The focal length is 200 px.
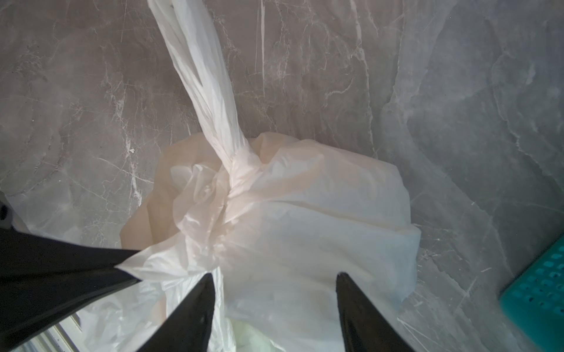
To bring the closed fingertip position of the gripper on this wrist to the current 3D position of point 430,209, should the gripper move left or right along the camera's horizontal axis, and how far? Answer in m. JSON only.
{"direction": "right", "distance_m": 0.186}

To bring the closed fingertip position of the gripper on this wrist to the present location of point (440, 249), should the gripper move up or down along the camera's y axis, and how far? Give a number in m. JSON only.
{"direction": "down", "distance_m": 0.037}

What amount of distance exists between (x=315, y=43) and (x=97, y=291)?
304 mm

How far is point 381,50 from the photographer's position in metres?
0.254

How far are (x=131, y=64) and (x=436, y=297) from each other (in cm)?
50.1

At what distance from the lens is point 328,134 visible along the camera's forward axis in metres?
0.256

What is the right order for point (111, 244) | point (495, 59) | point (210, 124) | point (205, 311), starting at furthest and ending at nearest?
point (111, 244) > point (495, 59) > point (210, 124) > point (205, 311)

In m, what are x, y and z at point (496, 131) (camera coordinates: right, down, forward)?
(0.260, -0.043, 0.233)

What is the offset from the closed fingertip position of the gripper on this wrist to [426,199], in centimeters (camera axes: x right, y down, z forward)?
(18.2, -1.8, 14.4)

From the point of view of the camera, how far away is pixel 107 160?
29.2 centimetres

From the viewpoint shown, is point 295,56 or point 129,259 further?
point 295,56

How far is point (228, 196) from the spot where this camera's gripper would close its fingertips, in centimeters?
4.8

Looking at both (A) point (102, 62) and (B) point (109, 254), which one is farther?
(A) point (102, 62)

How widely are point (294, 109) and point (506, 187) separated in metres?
0.262

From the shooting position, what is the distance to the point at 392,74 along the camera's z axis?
0.251 meters

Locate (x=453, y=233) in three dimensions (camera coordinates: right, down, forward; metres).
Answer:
(0.209, 0.070, 0.232)

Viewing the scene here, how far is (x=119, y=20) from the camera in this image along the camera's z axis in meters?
0.304

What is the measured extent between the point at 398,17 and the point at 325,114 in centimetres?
14.8

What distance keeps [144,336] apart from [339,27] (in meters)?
0.364

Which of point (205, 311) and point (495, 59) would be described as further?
point (495, 59)

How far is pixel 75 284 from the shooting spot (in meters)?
0.079

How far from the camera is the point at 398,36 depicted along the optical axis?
9.94 inches

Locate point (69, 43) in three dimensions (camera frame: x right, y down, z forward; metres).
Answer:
(-0.327, -0.188, 0.313)

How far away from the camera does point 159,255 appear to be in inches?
3.65

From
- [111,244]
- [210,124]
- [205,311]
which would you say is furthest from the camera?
[111,244]

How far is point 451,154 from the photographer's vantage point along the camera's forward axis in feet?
0.779

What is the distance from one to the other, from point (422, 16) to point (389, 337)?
335mm
